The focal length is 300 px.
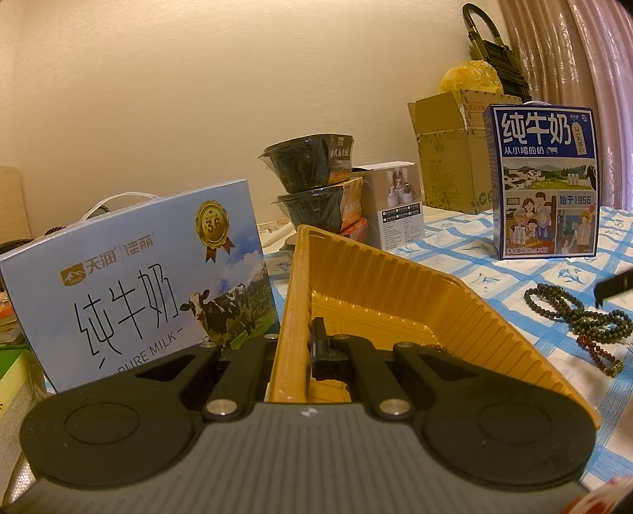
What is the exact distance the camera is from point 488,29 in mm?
1265

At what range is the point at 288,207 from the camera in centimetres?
50.1

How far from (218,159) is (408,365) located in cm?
107.5

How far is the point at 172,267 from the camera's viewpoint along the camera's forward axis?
0.23m

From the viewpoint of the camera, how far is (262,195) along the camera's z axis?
3.614 ft

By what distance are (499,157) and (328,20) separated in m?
1.07

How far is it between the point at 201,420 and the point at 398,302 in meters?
0.30

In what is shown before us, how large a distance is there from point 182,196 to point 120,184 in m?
0.92

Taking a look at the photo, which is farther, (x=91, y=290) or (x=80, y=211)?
(x=80, y=211)

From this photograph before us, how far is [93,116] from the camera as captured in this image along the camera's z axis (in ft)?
2.70

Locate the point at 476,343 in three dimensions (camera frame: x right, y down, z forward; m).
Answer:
(0.157, 0.086, 0.231)

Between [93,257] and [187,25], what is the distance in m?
1.18

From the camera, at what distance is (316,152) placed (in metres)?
0.45

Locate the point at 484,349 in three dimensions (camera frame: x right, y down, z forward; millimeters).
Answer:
(157, 88, 217)

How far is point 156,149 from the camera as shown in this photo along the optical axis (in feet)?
3.08

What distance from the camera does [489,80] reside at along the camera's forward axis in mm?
1037

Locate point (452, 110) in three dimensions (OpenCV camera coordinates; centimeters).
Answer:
(44.3, -42.9, 75.3)

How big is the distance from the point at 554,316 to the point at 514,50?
80.64 inches

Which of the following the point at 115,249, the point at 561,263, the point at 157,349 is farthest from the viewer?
the point at 561,263

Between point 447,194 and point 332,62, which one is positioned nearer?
point 447,194

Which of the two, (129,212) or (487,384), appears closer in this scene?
(487,384)

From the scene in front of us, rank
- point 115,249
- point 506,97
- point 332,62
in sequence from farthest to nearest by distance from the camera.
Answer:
point 332,62, point 506,97, point 115,249

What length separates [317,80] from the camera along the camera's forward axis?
1.06 meters
